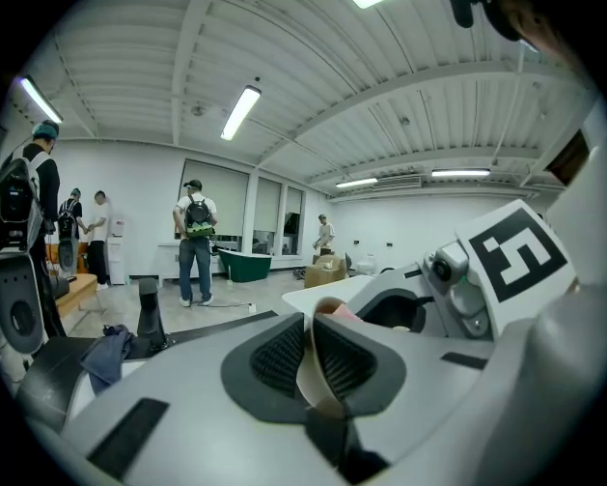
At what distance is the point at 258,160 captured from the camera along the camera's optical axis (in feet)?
10.659

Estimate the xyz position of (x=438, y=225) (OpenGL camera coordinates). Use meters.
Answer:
(3.570, 0.465, -3.019)

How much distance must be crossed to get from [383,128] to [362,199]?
9.883ft

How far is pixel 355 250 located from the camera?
4.851 meters

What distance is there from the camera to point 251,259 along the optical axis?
2.934m

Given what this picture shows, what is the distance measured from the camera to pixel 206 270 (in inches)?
68.94

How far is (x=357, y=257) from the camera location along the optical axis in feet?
15.759

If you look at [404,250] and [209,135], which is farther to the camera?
[404,250]

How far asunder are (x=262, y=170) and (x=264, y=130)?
1470 millimetres

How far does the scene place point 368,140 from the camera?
2.197 meters

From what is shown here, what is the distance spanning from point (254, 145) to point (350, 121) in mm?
1989

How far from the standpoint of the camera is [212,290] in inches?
89.84

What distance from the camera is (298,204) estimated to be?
466.3 centimetres

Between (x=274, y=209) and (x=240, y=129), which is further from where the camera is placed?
(x=274, y=209)

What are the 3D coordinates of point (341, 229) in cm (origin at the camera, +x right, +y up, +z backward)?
(138.8, 50.1, -526.5)

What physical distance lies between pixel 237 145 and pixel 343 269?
3.525 m

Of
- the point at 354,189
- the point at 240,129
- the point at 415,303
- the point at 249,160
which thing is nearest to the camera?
the point at 415,303

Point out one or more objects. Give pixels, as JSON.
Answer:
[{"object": "thin-walled tan round bowl", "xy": [320, 393]}]
